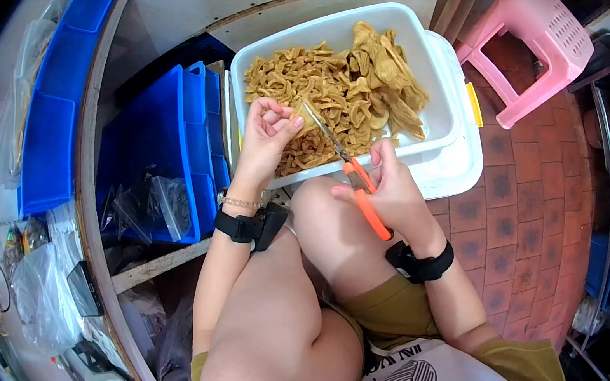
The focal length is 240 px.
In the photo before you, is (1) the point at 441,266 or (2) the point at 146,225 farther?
(2) the point at 146,225

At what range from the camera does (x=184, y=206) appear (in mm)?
451

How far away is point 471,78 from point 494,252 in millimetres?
672

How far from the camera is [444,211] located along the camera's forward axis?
0.726 metres

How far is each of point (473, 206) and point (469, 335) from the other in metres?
0.605

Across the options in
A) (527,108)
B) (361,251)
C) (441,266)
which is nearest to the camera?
(441,266)

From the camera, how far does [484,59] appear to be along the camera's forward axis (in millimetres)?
512

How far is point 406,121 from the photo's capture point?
0.408m

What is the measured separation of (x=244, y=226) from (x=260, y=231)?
1.45 inches

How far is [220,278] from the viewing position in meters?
0.269

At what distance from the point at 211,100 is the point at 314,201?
0.479 m

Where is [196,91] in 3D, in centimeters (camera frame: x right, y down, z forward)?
(-27.7, -25.3, 52.1)

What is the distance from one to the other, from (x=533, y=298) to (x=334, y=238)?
3.506 ft

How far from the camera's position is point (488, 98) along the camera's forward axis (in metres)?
0.636

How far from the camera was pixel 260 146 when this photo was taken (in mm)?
288

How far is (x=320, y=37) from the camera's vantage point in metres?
0.440

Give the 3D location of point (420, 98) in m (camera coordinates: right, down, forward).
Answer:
(0.216, -0.179, 0.394)

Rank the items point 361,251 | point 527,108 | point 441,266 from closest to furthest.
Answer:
point 441,266 → point 361,251 → point 527,108

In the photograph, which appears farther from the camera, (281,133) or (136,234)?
(136,234)

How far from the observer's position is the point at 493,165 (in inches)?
26.18

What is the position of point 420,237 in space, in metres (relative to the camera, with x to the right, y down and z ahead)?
(0.140, 0.055, 0.260)

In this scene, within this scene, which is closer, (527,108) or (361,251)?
(361,251)

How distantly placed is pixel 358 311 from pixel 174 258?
0.347m
